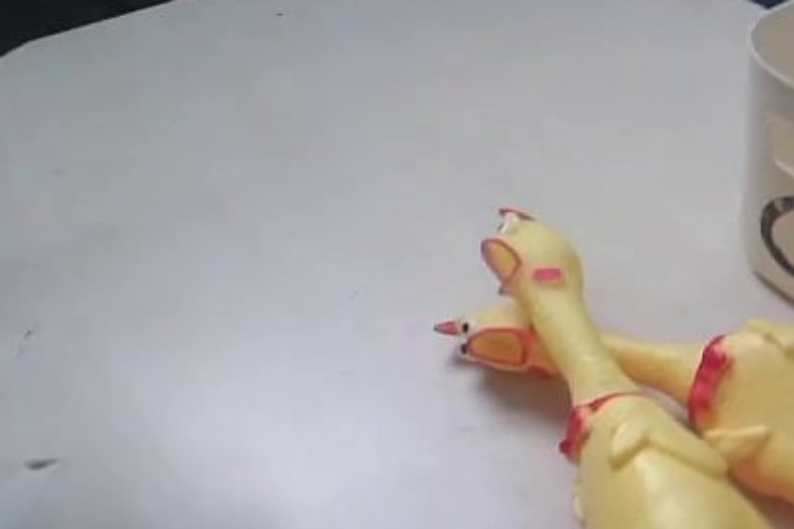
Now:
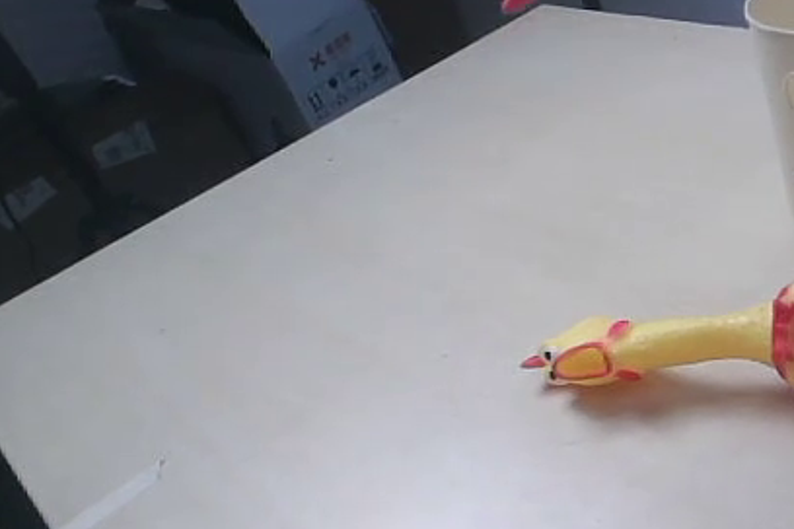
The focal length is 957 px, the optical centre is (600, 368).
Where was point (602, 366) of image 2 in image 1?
[517, 355]
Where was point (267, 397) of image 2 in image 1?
[157, 286]
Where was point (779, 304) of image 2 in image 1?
[710, 351]
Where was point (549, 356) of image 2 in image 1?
[466, 329]
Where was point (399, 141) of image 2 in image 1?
[356, 19]
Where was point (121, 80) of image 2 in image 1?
out of view
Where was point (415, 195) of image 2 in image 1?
[361, 91]
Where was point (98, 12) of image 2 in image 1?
out of view
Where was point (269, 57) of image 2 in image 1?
out of view
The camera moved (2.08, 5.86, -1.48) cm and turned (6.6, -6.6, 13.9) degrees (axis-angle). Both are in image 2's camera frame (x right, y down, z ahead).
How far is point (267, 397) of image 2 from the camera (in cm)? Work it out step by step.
Match in image 1: (157, 286)
Lens distortion: small
Corrected for the turn = (157, 286) rotated by (-6.6, 6.6, -13.9) degrees = (289, 488)
Parallax in y = 488 - 397 = 91 px
Pixels from centre = 488 - 368 = 120 px
Depth = (focal length * move down - pixels from centre * move ahead) / parallax = (957 * 5.86 - 120 * (-1.48)) / 91 = (5608.02 - (-177.6)) / 91 = 5785.62 / 91 = 63.6 cm
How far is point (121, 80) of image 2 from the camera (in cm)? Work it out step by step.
Match in image 1: out of view, so can't triangulate
Depth by eye ~ 199.8 cm
